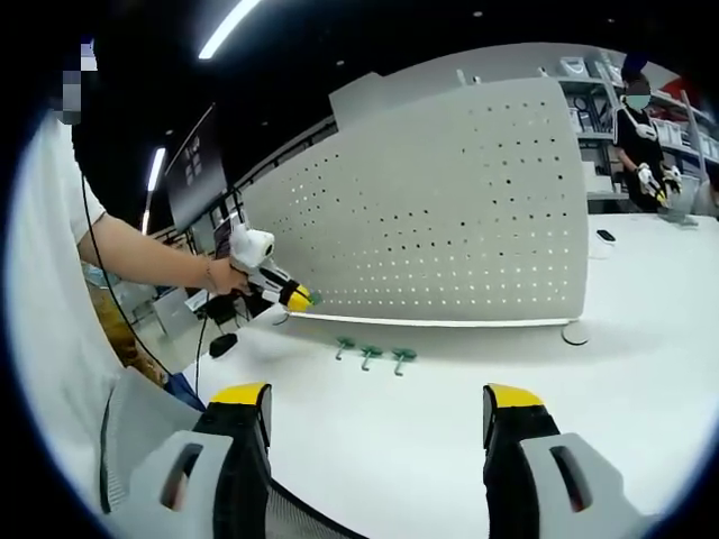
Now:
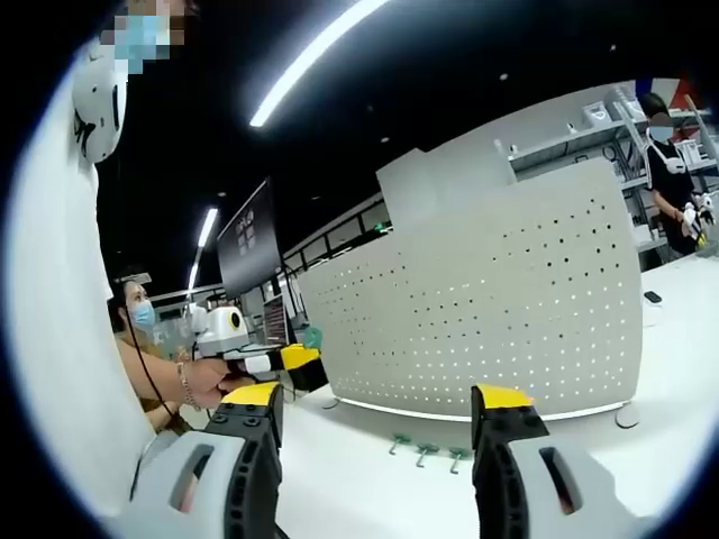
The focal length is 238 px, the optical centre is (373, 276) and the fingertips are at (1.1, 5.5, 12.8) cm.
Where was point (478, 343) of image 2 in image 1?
[417, 256]
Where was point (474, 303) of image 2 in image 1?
[415, 216]
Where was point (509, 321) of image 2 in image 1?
[449, 236]
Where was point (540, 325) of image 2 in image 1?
[480, 242]
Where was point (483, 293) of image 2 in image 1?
[424, 207]
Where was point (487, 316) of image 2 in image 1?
[427, 229]
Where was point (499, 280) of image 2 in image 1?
[439, 193]
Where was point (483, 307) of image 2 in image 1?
[424, 220]
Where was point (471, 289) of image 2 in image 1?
[412, 201]
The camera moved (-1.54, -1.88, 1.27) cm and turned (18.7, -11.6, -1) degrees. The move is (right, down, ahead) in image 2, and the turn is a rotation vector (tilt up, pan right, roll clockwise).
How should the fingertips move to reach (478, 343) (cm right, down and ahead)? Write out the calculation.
Same point in image 1: (417, 256)
Lens distortion: small
Without the rotation = (417, 256) rotated by (-18.7, 11.6, 1) degrees = (472, 338)
Shift in x = 472 - 478 = -6 px, too small to triangulate
Estimated depth ≈ 33.7 cm
Right of the camera ≈ 16.3 cm
Down from the camera ≈ 10.4 cm
From the fingertips = (right, down, depth) - fingertips = (16.3, 10.4, 33.7) - (1.1, 5.5, 12.8) = (15.2, 4.9, 20.9) cm
Would the fingertips close on that exact spot? no
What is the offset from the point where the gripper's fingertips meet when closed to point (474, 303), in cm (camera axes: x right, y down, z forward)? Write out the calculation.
Same point in image 1: (415, 216)
Lens distortion: too large to triangulate
Estimated depth ≈ 33.4 cm
Right of the camera ≈ 15.2 cm
Down from the camera ≈ 4.1 cm
From the fingertips = (right, down, depth) - fingertips = (15.2, 4.1, 33.4) - (1.1, 5.5, 12.8) = (14.1, -1.4, 20.6) cm
Would the fingertips close on that exact spot? no
